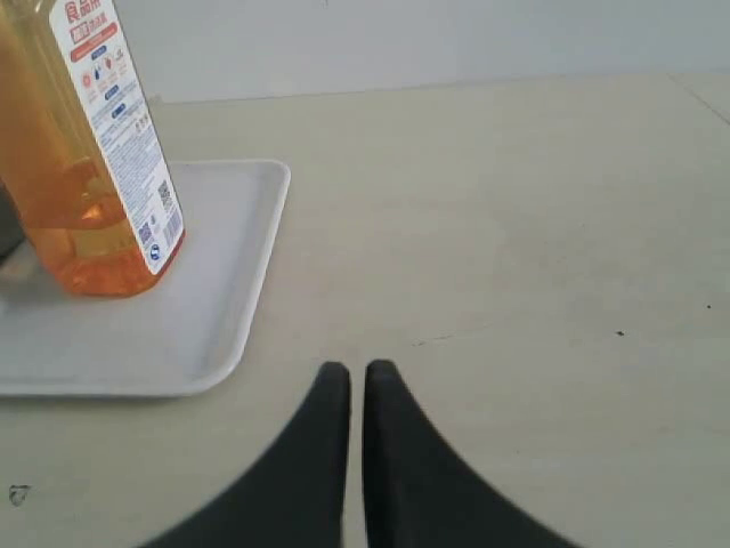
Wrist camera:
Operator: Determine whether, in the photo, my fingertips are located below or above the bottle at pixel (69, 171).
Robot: below
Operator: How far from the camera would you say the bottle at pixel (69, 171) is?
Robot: roughly 33.0 centimetres
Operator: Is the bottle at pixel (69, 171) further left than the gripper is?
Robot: yes
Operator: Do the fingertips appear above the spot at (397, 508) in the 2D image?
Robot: yes
